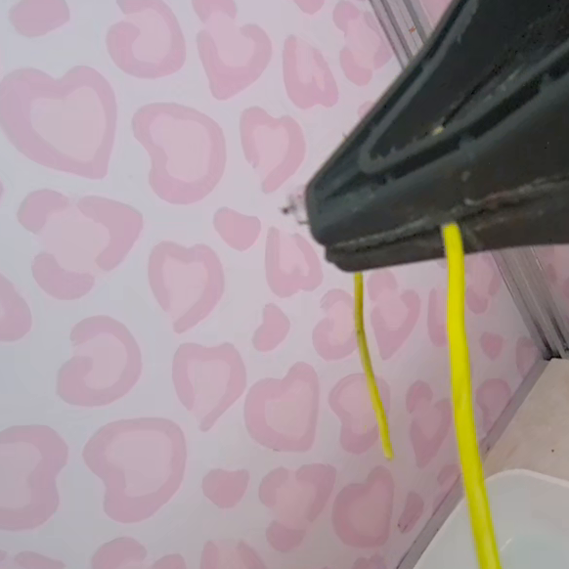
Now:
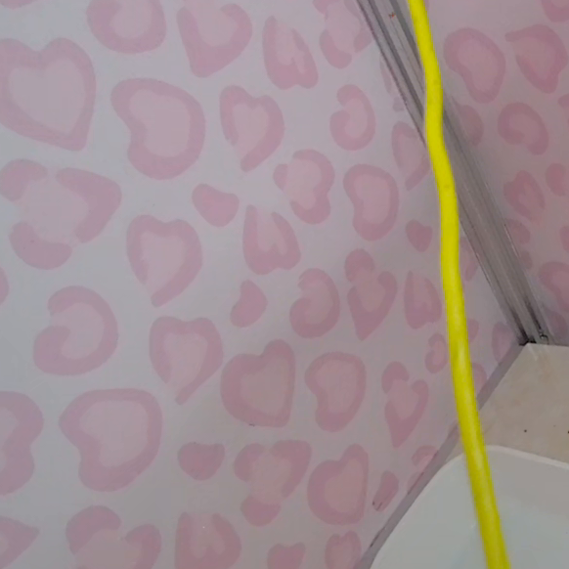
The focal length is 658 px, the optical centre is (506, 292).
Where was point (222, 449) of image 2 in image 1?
[246, 475]
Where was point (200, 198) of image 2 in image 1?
[222, 222]
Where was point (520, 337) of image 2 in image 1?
[545, 352]
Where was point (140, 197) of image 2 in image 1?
[162, 224]
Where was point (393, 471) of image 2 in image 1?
[418, 492]
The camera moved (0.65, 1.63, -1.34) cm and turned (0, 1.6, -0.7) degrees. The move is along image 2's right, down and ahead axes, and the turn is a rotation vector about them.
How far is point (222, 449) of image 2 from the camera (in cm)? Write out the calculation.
In image 1: (246, 475)
Lens distortion: small, but non-square pixels can throw off triangulation
Estimated depth ≈ 55.4 cm
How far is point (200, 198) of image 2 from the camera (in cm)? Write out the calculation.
In image 1: (222, 222)
Lens distortion: small, but non-square pixels can throw off triangulation
Estimated depth ≈ 54.1 cm
